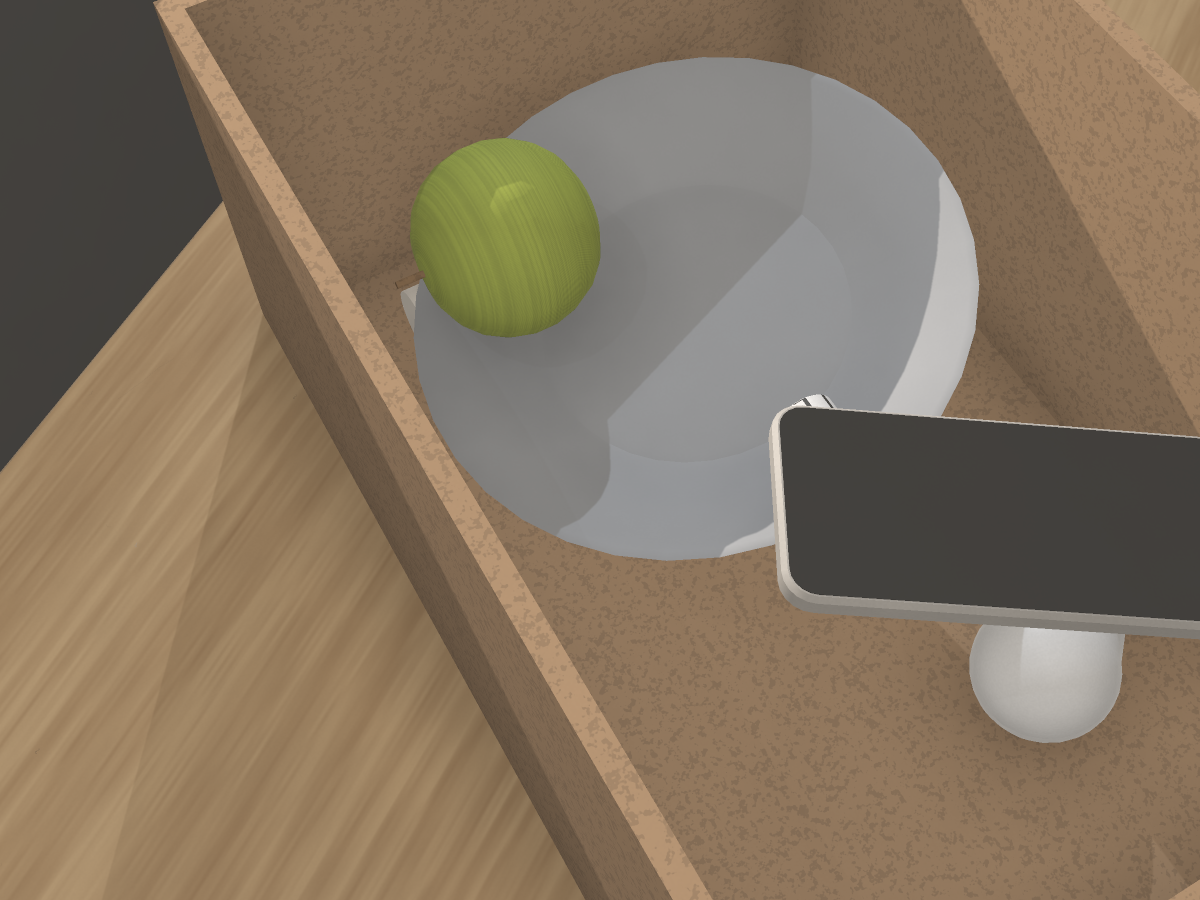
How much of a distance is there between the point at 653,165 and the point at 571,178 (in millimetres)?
68

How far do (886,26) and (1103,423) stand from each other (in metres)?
0.173

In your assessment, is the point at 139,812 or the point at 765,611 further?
the point at 765,611

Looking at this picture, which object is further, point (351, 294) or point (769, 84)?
point (769, 84)

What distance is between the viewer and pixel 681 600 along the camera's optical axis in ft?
1.765

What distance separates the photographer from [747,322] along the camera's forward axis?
1.682 feet

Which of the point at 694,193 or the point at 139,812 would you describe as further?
the point at 694,193

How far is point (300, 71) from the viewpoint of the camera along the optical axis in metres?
0.502

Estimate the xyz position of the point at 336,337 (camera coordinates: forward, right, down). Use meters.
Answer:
(0.417, -0.075, -0.032)

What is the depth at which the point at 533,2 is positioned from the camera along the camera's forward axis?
534 millimetres

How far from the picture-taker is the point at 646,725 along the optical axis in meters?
0.514

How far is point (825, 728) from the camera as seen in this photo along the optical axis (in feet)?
1.685

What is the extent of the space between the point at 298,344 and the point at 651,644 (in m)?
0.168

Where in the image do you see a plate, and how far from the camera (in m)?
(710, 305), 0.518 m

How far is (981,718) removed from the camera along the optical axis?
515mm

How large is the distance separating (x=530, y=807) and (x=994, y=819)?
15.9cm

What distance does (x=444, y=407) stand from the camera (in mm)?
501

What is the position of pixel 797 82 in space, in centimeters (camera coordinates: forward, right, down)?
(52.5, 7.1, -13.2)
